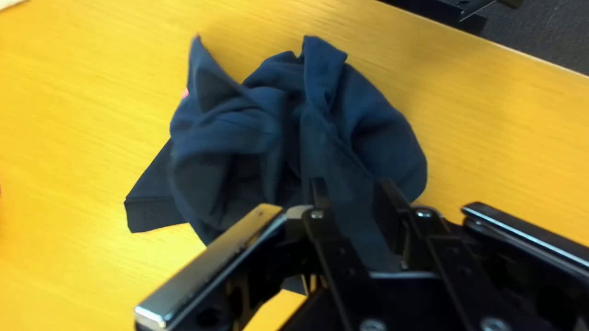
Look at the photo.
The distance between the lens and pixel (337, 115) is 229 millimetres.
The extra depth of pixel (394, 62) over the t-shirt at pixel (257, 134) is 67 millimetres.
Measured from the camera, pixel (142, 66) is 304 millimetres away.
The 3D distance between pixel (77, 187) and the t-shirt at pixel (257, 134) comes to 232 millimetres.
